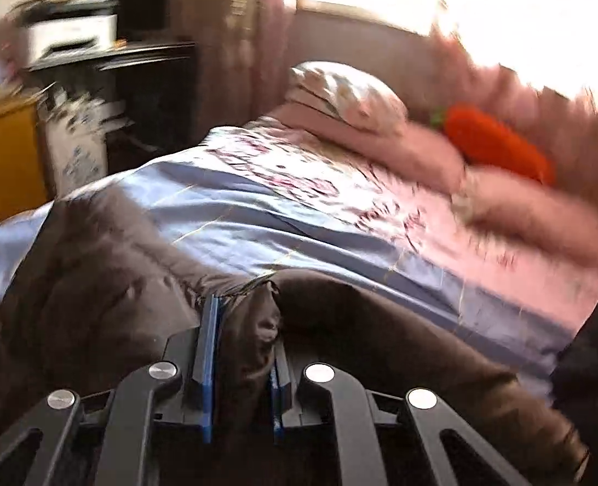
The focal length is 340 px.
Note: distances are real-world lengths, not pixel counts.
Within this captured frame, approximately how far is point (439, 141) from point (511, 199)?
355 millimetres

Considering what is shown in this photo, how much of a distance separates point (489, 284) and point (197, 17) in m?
1.69

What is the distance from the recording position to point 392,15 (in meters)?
1.11

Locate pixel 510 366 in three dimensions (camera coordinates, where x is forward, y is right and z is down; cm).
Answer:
(47.3, 37.7, 21.7)

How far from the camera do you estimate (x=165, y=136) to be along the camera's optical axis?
1620mm

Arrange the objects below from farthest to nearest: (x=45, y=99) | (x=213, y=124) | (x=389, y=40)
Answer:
1. (x=213, y=124)
2. (x=389, y=40)
3. (x=45, y=99)

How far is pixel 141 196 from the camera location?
63.5cm

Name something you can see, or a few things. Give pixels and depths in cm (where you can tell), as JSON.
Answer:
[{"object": "garment", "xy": [115, 302]}, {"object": "bedspread", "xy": [247, 205], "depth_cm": 67.5}]

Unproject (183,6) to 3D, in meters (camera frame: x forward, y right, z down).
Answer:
(1.382, -0.571, -1.259)

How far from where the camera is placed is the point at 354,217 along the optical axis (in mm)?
736

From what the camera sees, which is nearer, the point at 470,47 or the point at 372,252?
the point at 372,252

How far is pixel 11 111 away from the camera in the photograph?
777mm

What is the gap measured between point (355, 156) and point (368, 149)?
0.166 ft

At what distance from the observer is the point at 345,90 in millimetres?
1019

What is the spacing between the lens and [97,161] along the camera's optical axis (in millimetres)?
1305

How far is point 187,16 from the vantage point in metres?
1.40

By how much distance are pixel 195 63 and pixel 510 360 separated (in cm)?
173.1

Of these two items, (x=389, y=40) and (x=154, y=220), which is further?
(x=389, y=40)
